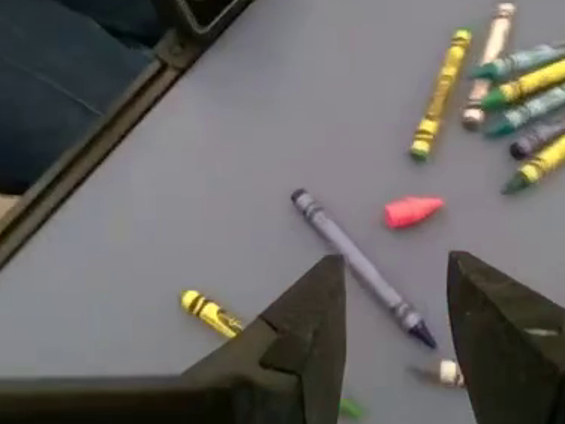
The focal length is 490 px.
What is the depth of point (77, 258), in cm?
23.5
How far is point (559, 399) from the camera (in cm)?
6.1
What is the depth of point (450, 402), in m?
0.192
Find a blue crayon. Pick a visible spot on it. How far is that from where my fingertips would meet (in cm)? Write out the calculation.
Where the fingertips would meet: at (396, 280), depth ≈ 10.9 cm
Blue crayon: at (357, 268), depth ≈ 21.7 cm
Ahead = object depth - fingertip depth = 21.7 - 10.9 = 10.8 cm
Right of the fingertips ≈ -0.7 cm
Down from the fingertips ≈ 1.3 cm
Distance = sqrt(ahead^2 + right^2 + down^2) = sqrt(10.8^2 + (-0.7)^2 + 1.3^2) = 10.9 cm
